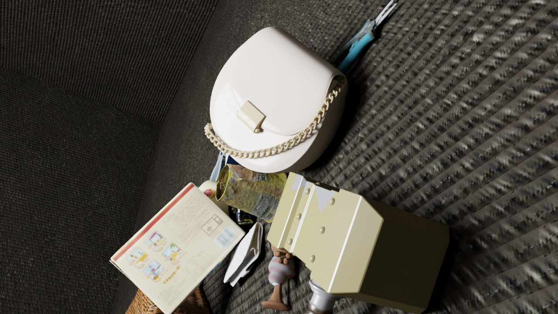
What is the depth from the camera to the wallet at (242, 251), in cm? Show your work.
Opposite edges: (260, 222), (225, 283)
Actual span parallel to the image plane ~ 13.1 cm
Span in pixels = sqrt((260 - 225)**2 + (283 - 222)**2) = 70 px
Focal length ~ 400 px
Depth = focal length * actual span / span in pixels = 400 * 13.1 / 70 = 74.9 cm
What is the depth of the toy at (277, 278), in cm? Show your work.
Opposite edges: (285, 250), (275, 309)
Actual span parallel to the image plane ~ 8.9 cm
Span in pixels = sqrt((285 - 275)**2 + (309 - 250)**2) = 60 px
Depth = focal length * actual span / span in pixels = 400 * 8.9 / 60 = 59.3 cm
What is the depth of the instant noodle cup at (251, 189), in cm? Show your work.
Opposite edges: (218, 176), (280, 198)
Actual span parallel to the image plane ~ 11.8 cm
Span in pixels = sqrt((280 - 218)**2 + (198 - 176)**2) = 66 px
Depth = focal length * actual span / span in pixels = 400 * 11.8 / 66 = 71.5 cm
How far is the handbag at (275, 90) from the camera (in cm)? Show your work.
Opposite edges: (311, 49), (236, 161)
Actual span parallel to the image plane ~ 21.7 cm
Span in pixels = sqrt((311 - 236)**2 + (161 - 49)**2) = 135 px
Depth = focal length * actual span / span in pixels = 400 * 21.7 / 135 = 64.3 cm
